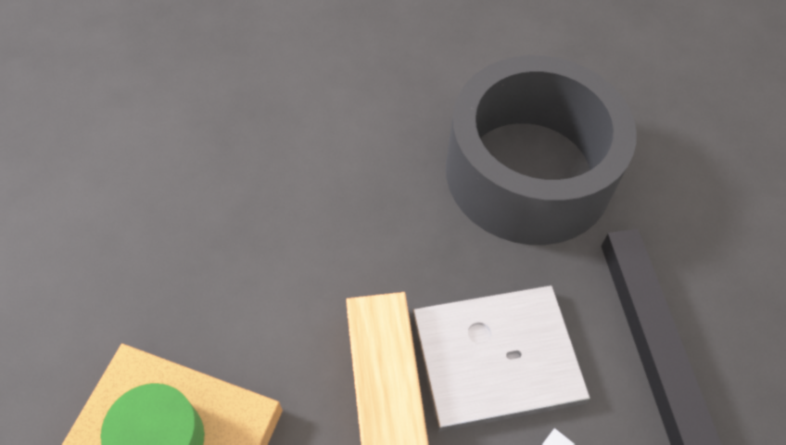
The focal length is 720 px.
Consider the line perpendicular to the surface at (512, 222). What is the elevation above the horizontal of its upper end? 0°.
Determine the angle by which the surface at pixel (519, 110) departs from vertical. 0°.
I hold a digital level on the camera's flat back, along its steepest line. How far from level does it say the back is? 31°.
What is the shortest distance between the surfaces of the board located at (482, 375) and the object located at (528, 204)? 1 in.
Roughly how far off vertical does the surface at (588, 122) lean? 0°.
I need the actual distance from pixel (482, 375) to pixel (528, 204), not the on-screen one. 4 in.
